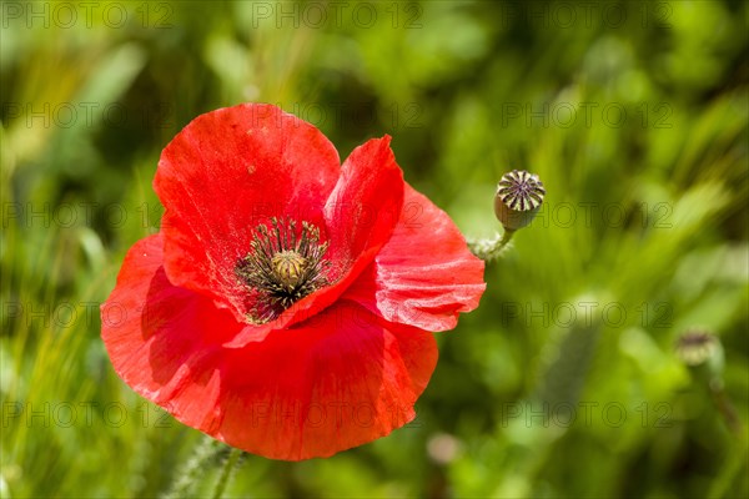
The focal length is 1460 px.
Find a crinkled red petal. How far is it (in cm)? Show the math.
Position in the image: (269, 374)
Endpoints: (104, 327), (413, 402)
Size in the image = √((413 − 104)² + (402 − 327)²) = 318 px
Physical size ≈ 5.7 cm
Depth = focal length × physical size / size in the image = 1460 × 5.7 / 318 = 26.2 cm
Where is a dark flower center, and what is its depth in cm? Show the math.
Position in the image: (282, 267)
Endpoints: (250, 321), (308, 222)
Size in the image = √((308 − 250)² + (321 − 222)²) = 115 px
Physical size ≈ 2.3 cm
Depth = focal length × physical size / size in the image = 1460 × 2.3 / 115 = 29.2 cm
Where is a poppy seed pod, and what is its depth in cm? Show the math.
Position in the image: (518, 198)
Endpoints: (508, 231), (526, 171)
Size in the image = √((526 − 508)² + (231 − 171)²) = 63 px
Physical size ≈ 1.2 cm
Depth = focal length × physical size / size in the image = 1460 × 1.2 / 63 = 27.8 cm
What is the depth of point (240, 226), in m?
0.287
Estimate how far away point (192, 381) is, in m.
0.258
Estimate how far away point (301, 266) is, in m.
0.289
